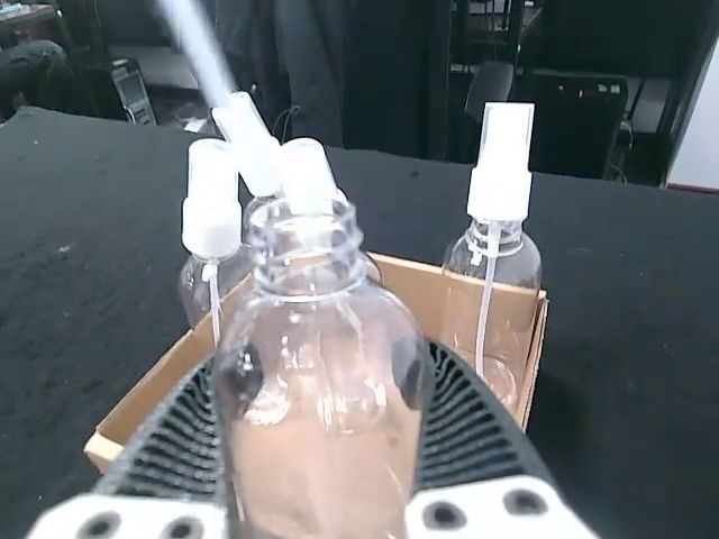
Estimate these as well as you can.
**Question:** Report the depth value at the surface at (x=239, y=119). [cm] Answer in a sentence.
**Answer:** In camera coordinates, the surface at (x=239, y=119) has a depth of 20.7 centimetres.

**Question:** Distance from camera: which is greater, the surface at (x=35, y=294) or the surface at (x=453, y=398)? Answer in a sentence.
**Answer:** Depth comparison of the surface at (x=35, y=294) and the surface at (x=453, y=398): the farther is the surface at (x=35, y=294).

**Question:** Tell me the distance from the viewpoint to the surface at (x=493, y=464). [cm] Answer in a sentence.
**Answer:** The camera sees the surface at (x=493, y=464) at a depth of 8.6 centimetres.

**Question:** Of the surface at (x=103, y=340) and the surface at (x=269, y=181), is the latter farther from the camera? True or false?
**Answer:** False.

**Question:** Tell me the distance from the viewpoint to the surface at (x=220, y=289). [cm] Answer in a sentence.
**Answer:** The surface at (x=220, y=289) has a depth from the camera of 20.0 centimetres.

